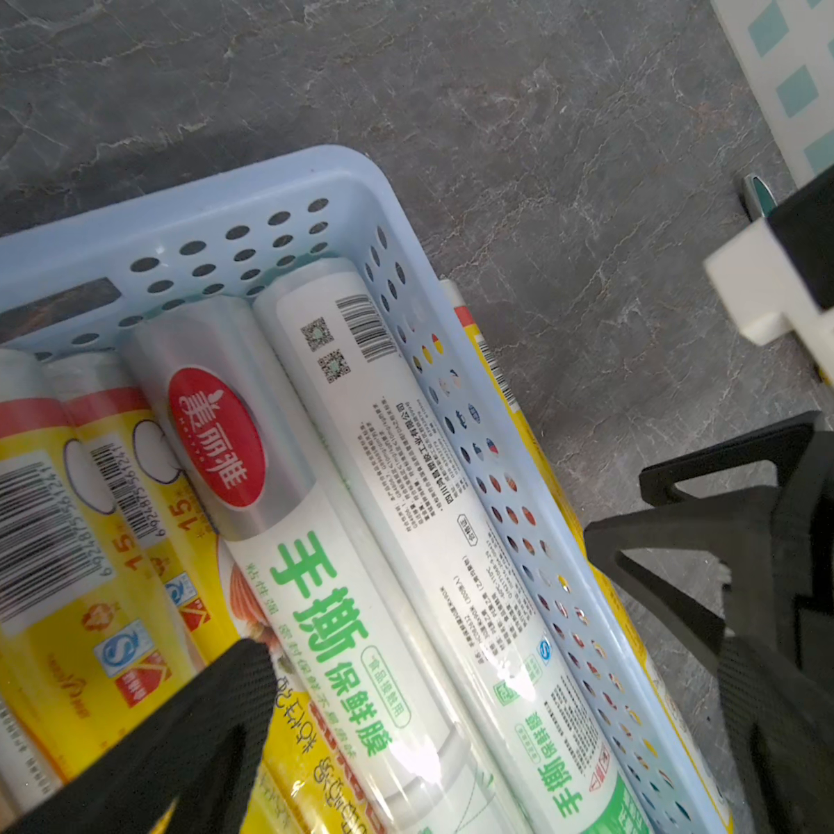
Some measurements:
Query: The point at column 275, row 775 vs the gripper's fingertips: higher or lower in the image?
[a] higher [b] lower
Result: b
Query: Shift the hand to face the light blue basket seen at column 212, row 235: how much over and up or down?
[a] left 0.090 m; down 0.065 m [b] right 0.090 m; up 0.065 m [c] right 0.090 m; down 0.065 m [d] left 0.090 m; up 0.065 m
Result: d
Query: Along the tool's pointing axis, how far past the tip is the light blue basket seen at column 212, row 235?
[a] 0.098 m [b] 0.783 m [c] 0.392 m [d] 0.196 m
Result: a
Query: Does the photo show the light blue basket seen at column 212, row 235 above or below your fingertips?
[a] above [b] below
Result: a
